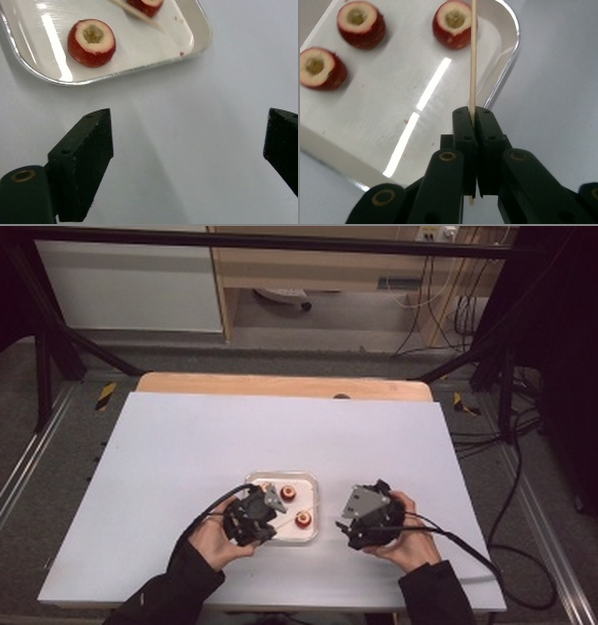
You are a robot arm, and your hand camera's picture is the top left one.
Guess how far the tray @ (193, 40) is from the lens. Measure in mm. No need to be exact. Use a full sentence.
The camera sees the tray @ (193, 40) at a depth of 205 millimetres.
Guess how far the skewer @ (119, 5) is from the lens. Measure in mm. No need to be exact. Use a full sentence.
The camera sees the skewer @ (119, 5) at a depth of 186 millimetres.
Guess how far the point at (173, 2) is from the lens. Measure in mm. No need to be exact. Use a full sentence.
The camera sees the point at (173, 2) at a depth of 212 millimetres.
